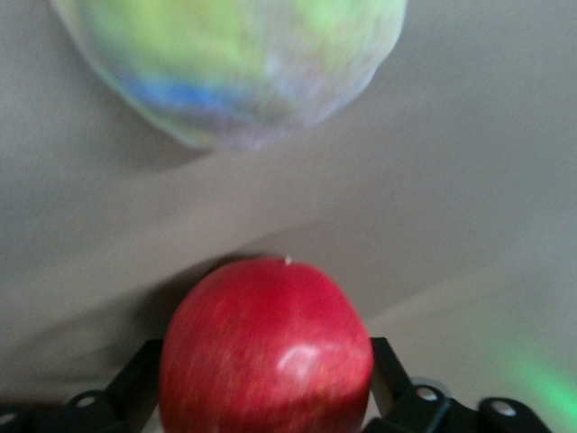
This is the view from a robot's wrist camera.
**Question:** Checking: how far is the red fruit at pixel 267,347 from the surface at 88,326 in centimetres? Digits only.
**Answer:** 7.6

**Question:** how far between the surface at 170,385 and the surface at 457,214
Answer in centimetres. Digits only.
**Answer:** 15.0

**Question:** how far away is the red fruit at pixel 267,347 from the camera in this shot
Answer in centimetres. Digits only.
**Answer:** 10.2

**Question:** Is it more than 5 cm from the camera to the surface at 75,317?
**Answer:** yes

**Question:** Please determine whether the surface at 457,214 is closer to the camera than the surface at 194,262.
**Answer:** no

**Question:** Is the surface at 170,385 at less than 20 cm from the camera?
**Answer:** yes

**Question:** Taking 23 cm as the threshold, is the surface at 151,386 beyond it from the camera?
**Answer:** no

